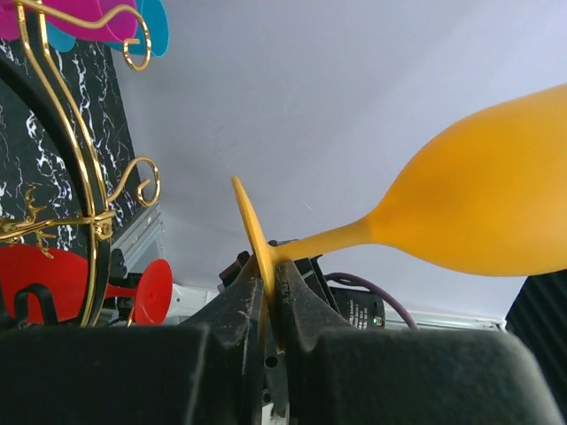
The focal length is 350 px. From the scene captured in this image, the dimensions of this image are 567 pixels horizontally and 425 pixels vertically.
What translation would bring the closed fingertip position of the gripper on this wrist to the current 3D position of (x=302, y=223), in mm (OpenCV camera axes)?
(64, 3, 702)

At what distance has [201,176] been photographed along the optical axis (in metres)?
0.826

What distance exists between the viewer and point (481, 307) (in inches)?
35.99

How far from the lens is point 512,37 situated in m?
0.582

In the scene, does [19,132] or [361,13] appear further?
[361,13]

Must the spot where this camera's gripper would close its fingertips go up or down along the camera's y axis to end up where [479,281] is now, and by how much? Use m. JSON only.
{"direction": "down", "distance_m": 0.149}

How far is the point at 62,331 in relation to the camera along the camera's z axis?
0.108 feet

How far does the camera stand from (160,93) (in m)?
0.728

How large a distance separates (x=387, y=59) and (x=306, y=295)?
644mm

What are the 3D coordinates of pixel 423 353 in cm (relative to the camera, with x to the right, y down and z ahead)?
(1.3, 1.3, 3.1)

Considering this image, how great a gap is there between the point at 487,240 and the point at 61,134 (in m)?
0.228

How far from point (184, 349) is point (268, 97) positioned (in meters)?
0.715

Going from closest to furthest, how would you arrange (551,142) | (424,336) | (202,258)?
1. (424,336)
2. (551,142)
3. (202,258)

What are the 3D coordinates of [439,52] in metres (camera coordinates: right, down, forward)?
(0.289, -0.288, 0.609)

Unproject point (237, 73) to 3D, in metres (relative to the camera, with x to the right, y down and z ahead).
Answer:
(-0.078, -0.281, 0.686)

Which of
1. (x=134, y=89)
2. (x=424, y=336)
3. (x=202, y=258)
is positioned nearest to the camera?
(x=424, y=336)

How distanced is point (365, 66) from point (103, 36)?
0.440m

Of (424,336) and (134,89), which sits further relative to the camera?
(134,89)

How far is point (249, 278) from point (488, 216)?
0.093 m

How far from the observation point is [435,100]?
64.9 centimetres

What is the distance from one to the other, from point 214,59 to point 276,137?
19.7 centimetres

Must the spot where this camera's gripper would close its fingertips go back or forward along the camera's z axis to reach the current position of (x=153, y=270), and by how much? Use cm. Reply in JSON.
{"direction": "forward", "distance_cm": 19.1}

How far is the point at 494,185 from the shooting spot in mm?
129

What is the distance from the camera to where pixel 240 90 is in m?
0.703

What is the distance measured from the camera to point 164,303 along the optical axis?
1.195ft

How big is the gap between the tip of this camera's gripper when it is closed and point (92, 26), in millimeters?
216

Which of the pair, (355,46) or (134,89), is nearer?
(355,46)
